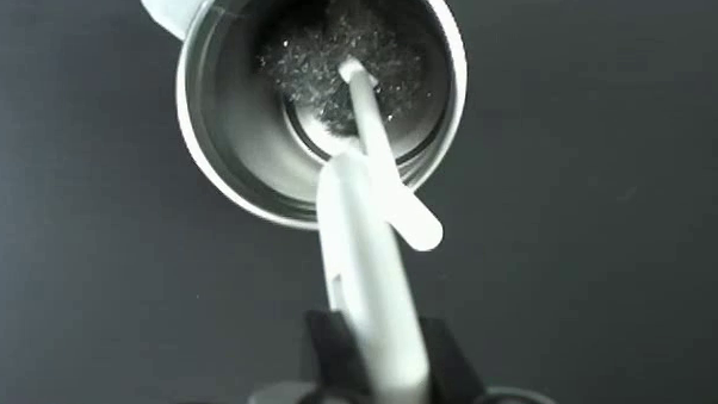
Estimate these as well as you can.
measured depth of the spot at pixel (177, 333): 541 mm
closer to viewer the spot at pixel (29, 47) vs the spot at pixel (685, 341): the spot at pixel (29, 47)
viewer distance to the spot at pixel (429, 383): 148 mm
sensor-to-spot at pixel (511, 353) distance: 576 mm
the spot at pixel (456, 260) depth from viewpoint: 548 mm
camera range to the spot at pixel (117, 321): 533 mm
